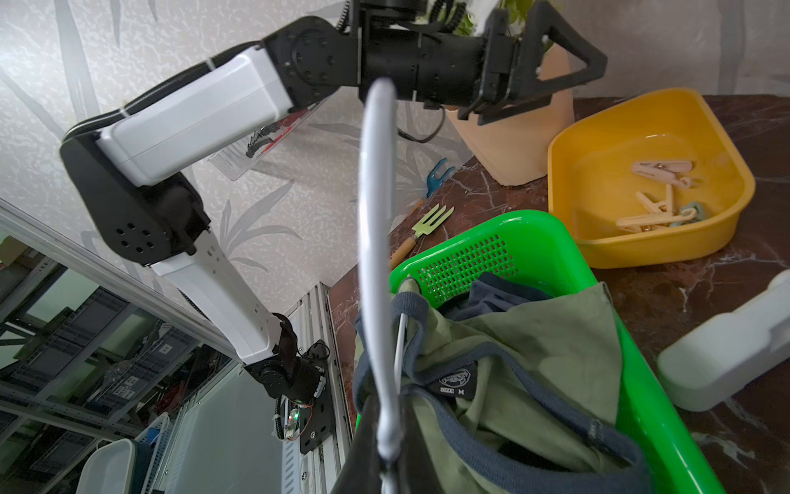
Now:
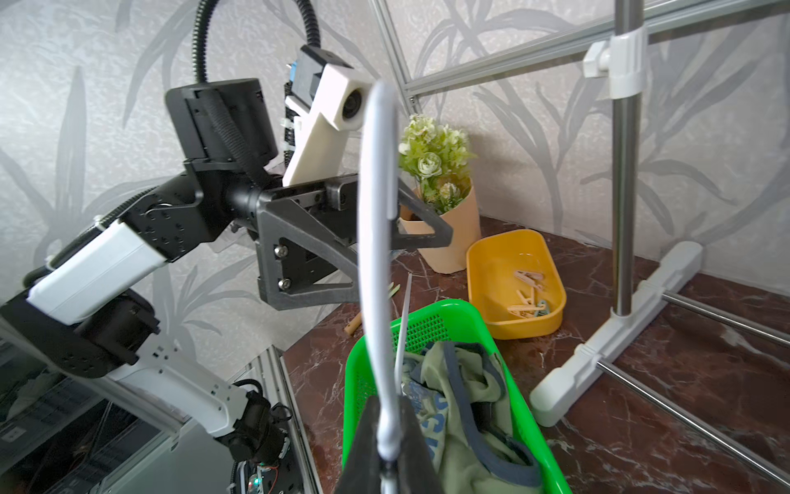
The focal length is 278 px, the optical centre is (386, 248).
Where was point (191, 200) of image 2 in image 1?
moved
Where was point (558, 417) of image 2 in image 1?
[718, 398]
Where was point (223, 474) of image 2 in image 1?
[272, 404]
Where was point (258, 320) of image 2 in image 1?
[302, 257]
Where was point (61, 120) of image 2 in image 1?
[58, 45]
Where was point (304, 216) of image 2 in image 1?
moved
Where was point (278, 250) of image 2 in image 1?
moved
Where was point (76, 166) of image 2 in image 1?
[88, 99]
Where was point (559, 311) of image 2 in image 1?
[731, 214]
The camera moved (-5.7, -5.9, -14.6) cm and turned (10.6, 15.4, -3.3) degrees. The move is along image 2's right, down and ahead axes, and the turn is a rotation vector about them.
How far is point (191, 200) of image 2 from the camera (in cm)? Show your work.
Match in image 1: it moved, so can't triangulate
Depth by eye ≈ 24.7 cm
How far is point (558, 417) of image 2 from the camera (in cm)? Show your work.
Match in image 1: (718, 398)
Lens distortion: small, but non-square pixels can throw off triangulation
Depth by eye ≈ 40.3 cm
